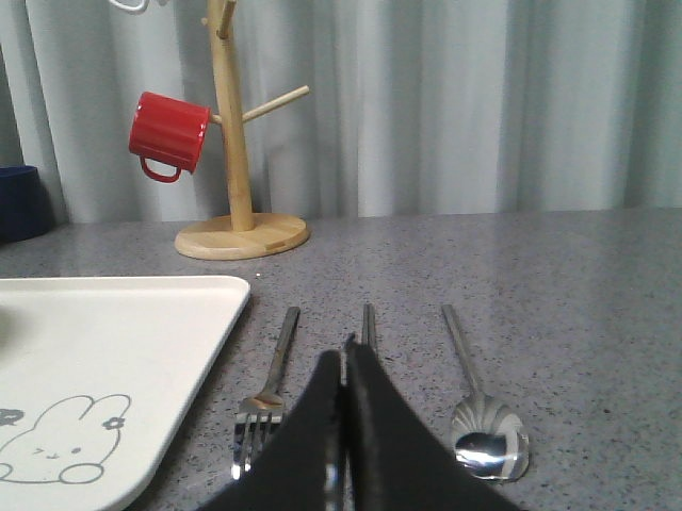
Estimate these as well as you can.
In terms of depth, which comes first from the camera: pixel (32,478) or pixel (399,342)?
Pixel (32,478)
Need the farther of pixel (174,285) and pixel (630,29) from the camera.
Pixel (630,29)
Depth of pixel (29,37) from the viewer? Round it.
About 25 inches
